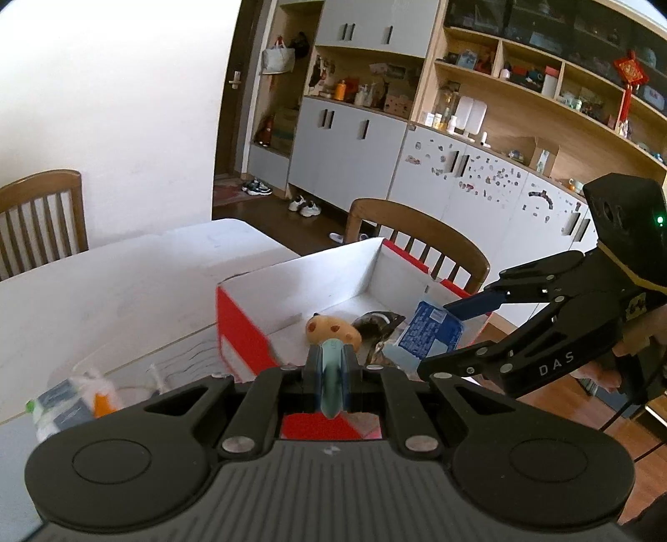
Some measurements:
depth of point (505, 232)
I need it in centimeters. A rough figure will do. 164 cm
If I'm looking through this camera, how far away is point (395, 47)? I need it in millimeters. 1655 mm
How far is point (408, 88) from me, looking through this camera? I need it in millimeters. 1980 mm
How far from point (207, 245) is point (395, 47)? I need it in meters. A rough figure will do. 1.97 m
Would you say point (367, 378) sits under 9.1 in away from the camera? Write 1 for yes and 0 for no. 1
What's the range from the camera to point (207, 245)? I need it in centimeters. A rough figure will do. 56 cm
